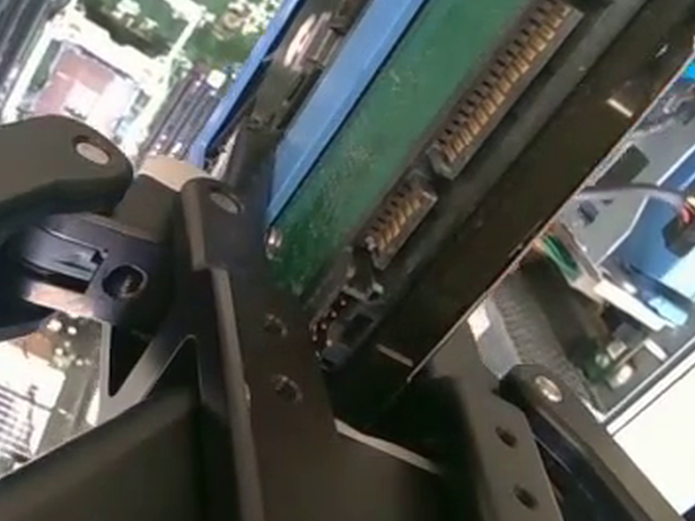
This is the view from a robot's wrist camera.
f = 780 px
How much distance separates the camera from the disk @ (478, 87)? -> ~9.8 centimeters
Quick one: depth of the spot at pixel (605, 108)? -> ~9.4 centimeters
The spot at pixel (151, 314) is less than 5.3 centimeters from camera, true? Return a boolean. -> false
